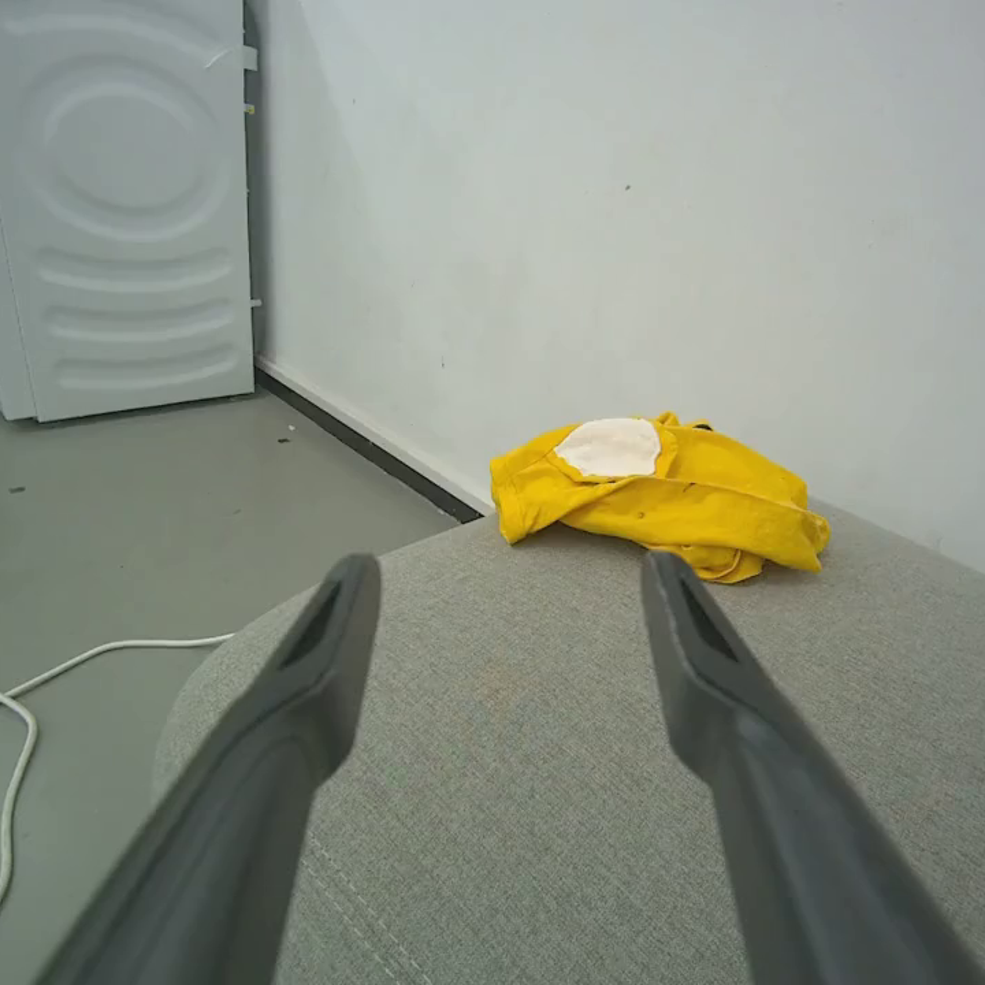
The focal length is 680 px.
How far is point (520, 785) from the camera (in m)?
0.284
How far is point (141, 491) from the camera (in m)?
1.135
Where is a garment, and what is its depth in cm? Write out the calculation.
Location: (657, 483)
Edges: (495, 460), (827, 522)
Apparent span = sqrt((827 - 495)^2 + (522 - 460)^2) = 338 px
True span: about 22.5 cm
Distance from the camera = focal length * true span / apparent span = 680 * 22.5 / 338 = 45.3 cm
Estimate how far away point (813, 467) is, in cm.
71.7
